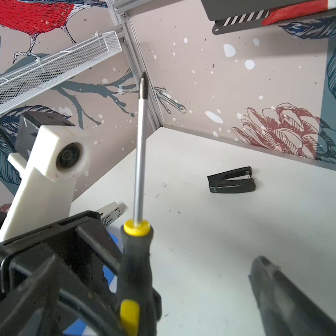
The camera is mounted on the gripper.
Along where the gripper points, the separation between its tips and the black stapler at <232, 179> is 0.341 meters.
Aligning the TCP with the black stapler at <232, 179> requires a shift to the right.
